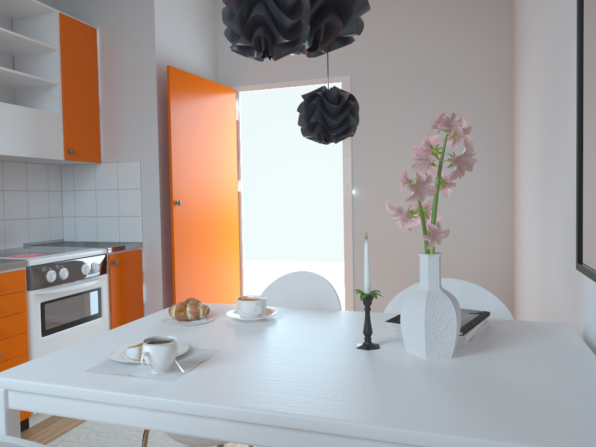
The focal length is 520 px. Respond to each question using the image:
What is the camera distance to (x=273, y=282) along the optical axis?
2033 mm

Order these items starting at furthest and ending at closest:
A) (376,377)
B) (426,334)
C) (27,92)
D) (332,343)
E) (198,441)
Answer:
1. (27,92)
2. (198,441)
3. (332,343)
4. (426,334)
5. (376,377)

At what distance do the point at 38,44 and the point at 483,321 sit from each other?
2938mm

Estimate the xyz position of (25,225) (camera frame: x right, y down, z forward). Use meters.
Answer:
(-1.70, 0.05, 3.41)

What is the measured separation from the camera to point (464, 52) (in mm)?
3639

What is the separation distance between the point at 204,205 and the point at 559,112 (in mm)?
2495

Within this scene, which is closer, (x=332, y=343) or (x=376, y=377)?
(x=376, y=377)

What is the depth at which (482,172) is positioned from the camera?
3632mm

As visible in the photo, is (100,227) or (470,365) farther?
(100,227)

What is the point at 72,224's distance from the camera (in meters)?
3.70

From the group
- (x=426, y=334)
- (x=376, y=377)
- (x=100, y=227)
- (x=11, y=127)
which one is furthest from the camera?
(x=100, y=227)

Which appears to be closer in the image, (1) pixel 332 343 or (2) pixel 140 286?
(1) pixel 332 343

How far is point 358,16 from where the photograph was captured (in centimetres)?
124

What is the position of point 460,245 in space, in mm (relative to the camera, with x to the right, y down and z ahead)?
(1279, 198, 3702)

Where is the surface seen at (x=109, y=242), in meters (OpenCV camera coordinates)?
(-1.19, 0.17, 3.55)

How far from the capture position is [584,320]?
4.70ft

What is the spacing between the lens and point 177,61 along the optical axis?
3672 millimetres

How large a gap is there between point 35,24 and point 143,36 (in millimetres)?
657

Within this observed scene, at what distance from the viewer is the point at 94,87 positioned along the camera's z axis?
3523 millimetres

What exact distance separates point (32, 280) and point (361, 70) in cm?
267

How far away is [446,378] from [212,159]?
301 centimetres

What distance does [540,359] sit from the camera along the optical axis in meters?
1.17

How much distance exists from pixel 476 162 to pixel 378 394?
9.85ft
